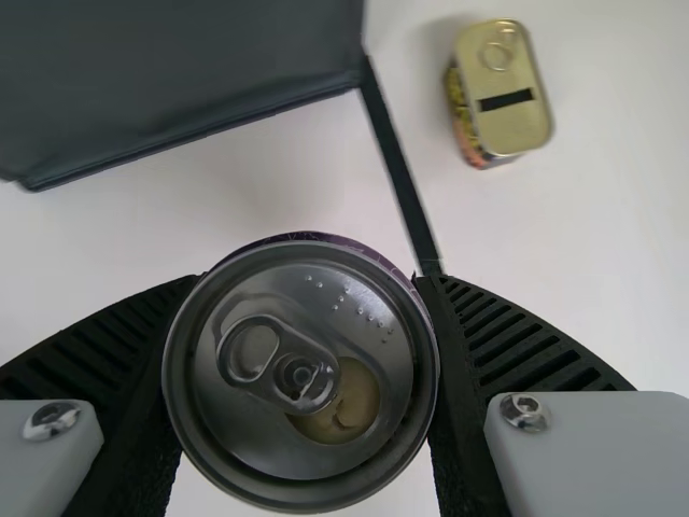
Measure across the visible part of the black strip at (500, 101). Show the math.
Physical size: about 3.9 cm
Edges: (480, 106), (532, 94)
Apparent size = sqrt((532 - 480)^2 + (106 - 94)^2) = 53 px
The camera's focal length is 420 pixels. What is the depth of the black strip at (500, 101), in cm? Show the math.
Distance from the camera = focal length * physical size / apparent size = 420 * 3.9 / 53 = 30.9 cm
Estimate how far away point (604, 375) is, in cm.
7.4
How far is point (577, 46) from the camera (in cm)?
35.5
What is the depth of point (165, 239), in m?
0.35
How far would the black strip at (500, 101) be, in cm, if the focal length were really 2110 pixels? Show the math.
Distance from the camera = focal length * physical size / apparent size = 2110 * 3.9 / 53 = 155.3 cm
